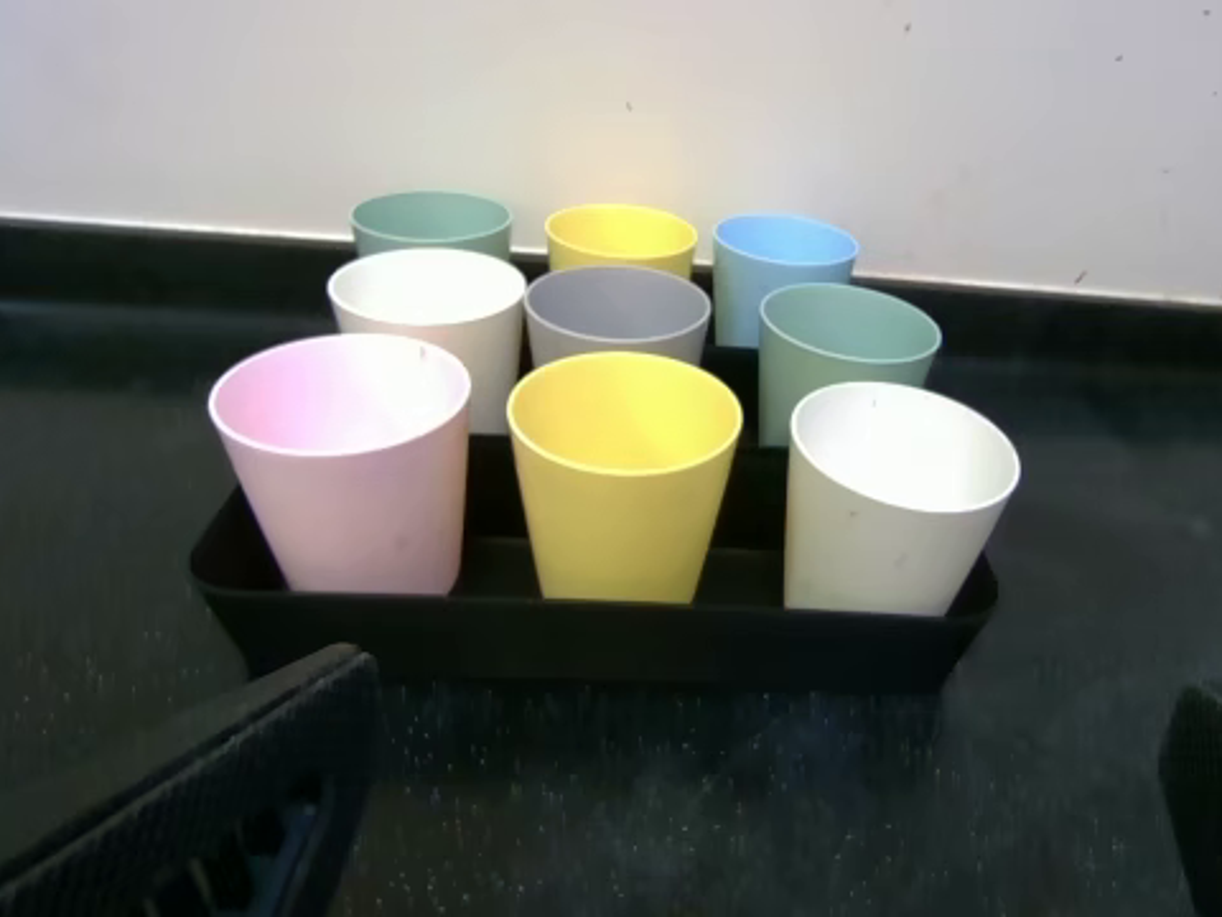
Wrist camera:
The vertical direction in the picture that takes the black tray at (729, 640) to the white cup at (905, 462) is up.
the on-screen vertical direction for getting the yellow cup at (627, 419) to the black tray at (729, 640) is down
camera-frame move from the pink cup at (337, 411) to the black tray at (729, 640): 141 millimeters to the right, 78 millimeters down and 19 millimeters back
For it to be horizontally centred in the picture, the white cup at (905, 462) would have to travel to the left.
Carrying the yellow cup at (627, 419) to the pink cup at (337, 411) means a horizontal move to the left in the frame.
